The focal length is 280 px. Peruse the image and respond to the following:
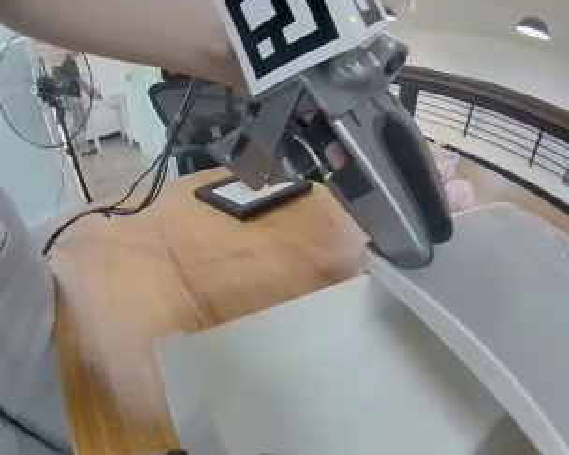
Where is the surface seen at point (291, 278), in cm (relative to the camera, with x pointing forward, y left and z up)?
(28.9, -0.8, -5.1)

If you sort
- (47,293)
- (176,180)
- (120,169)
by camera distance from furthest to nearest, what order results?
1. (120,169)
2. (176,180)
3. (47,293)

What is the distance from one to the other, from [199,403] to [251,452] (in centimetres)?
5.4

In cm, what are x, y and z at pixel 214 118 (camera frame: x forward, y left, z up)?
(155.6, 36.1, 60.9)

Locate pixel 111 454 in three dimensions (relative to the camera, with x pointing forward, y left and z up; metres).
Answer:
(0.119, 0.108, -0.143)

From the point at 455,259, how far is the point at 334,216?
0.228 metres

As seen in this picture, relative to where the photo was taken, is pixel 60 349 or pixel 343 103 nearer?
pixel 343 103

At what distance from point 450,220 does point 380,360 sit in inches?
4.35

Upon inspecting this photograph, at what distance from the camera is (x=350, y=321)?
18.0 centimetres

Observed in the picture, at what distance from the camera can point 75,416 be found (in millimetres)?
135

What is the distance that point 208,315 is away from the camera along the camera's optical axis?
0.236 metres

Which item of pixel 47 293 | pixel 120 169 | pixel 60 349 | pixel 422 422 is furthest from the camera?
pixel 120 169

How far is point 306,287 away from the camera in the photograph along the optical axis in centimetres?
27.8

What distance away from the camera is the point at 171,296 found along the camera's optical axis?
253 mm

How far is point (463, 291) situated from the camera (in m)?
0.158

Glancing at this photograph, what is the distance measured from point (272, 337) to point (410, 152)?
0.526 ft

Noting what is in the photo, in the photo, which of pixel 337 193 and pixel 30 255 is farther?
pixel 30 255

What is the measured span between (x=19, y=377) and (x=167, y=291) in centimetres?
16.7

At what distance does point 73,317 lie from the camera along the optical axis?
0.715ft

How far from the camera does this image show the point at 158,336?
0.210 metres

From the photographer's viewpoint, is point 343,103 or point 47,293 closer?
point 343,103

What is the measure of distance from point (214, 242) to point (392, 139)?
0.725 feet

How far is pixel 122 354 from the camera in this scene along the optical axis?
18.9 cm
